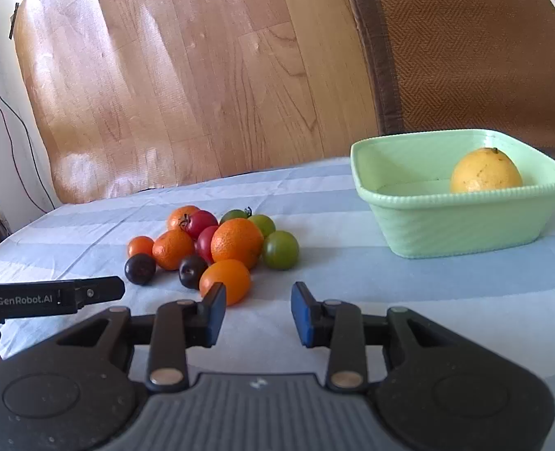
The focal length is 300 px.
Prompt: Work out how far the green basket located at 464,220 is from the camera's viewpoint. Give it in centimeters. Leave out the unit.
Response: 16.5

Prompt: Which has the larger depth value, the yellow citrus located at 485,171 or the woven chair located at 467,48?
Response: woven chair

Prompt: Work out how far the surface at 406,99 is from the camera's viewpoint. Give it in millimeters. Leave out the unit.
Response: 376

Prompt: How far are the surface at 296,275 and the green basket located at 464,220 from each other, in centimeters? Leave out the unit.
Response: 12.1

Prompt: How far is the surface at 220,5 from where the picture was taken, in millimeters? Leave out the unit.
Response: 376

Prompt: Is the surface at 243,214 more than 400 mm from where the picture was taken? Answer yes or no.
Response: No.

